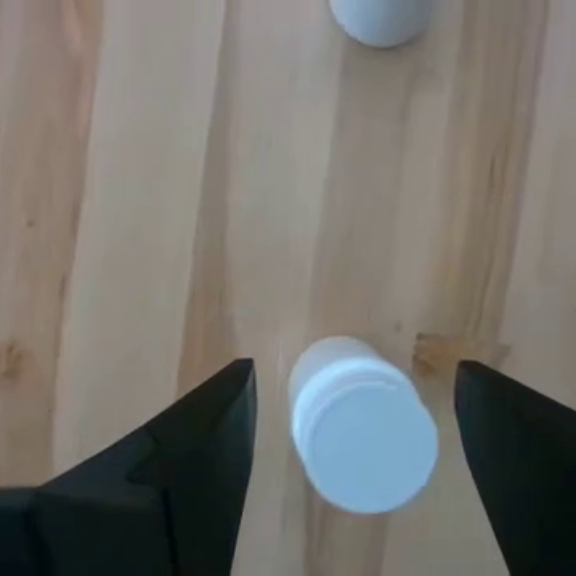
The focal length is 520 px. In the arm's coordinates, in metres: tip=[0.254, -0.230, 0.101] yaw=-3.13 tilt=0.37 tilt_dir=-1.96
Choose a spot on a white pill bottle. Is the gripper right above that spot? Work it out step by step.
White pill bottle: pixel (365, 432)
Where the gripper would land: (311, 345)
Error right in the image ≈ 0.009 m
Error up in the image ≈ -0.019 m
Image right, in the arm's axes = (cos(yaw), sin(yaw)) = (cos(-3.13), sin(-3.13)) = (-1.000, -0.012)
Image up, in the arm's axes = (-sin(yaw), cos(yaw)) = (0.012, -1.000)
Move = error right · image right + error up · image up = 0.009 · (-1.000, -0.012) + (-0.019) · (0.012, -1.000) = (-0.009, 0.019) m
New position = tip + move = (0.254, -0.230) + (-0.009, 0.019) = (0.245, -0.211) m
Distance to move = √((-0.009)² + 0.019²) = 0.021 m
Lined up (within 0.02 m)? 0.021 ≥ 0.02, so no
